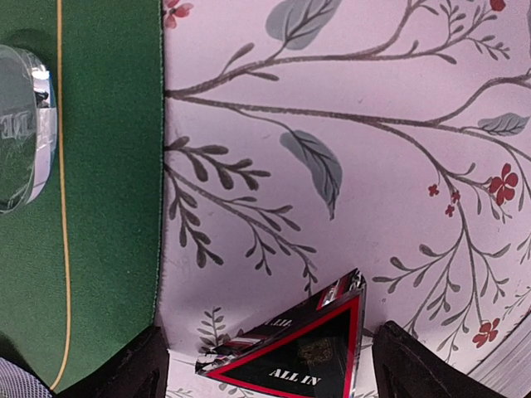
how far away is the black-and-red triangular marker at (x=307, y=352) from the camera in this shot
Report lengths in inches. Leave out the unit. 3.4
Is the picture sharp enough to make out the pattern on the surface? Yes, the pattern is clear
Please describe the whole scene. A pale surface printed with grey branches, leaves and small red flowers fills most of the view, with a dark green strip along the left. A clear rounded object sits on the green part, and a black triangular item with red edges is at the bottom between dark gripper fingertips.
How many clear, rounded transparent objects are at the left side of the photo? One
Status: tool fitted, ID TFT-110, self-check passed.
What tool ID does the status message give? TFT-110
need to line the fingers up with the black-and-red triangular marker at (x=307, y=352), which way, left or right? right
